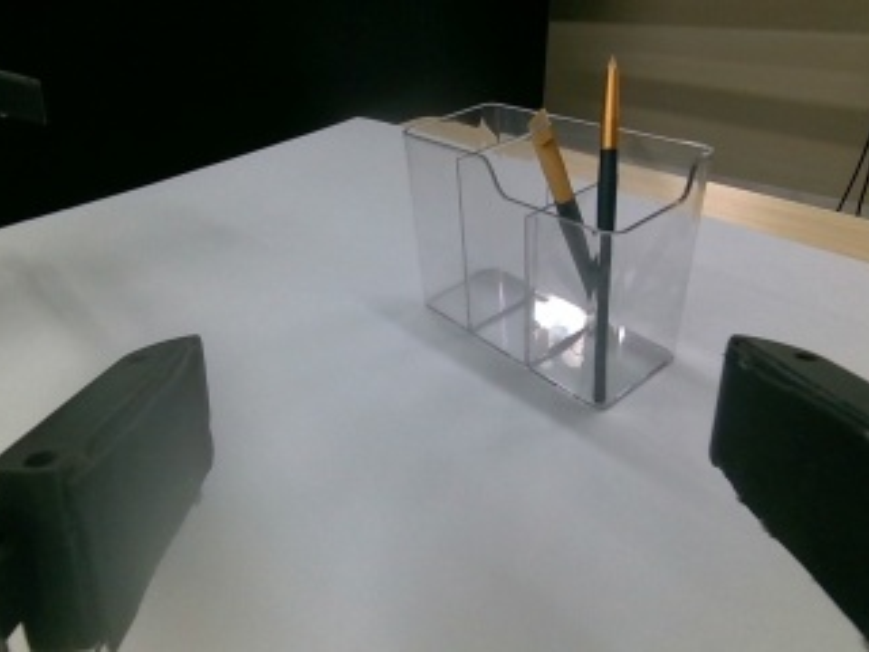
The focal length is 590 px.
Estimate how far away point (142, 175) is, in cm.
88.6
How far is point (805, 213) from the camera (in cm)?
42.2
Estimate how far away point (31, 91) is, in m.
0.336
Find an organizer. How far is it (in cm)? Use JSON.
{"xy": [579, 316], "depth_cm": 23.7}
